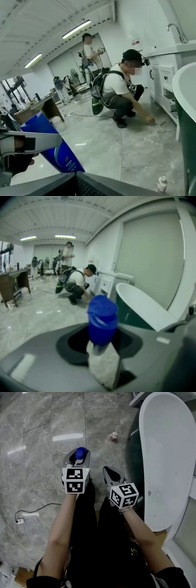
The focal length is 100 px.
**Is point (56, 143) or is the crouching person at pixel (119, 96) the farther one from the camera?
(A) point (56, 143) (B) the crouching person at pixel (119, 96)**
B

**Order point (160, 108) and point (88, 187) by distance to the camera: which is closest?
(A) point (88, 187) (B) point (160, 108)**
A

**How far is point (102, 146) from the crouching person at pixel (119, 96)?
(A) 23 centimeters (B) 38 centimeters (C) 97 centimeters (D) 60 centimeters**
D

